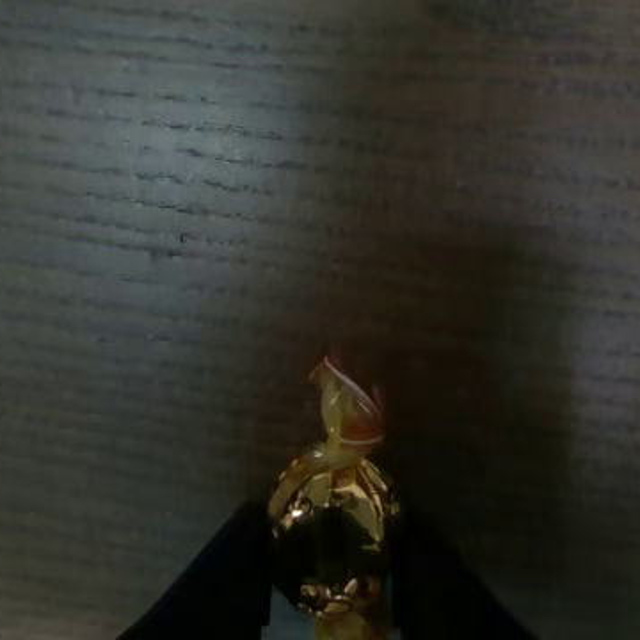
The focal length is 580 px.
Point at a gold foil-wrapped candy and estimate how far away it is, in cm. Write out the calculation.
Pixel: (333, 505)
Edge pixels: (271, 497), (395, 497)
Size in pixels = 395 − 271 = 124 px
Actual size ≈ 1.7 cm
Distance from the camera = focal length × actual size ÷ size in pixels = 580 × 1.7 ÷ 124 = 8.0 cm
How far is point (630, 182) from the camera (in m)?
0.08
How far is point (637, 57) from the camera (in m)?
0.08
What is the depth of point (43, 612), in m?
0.10
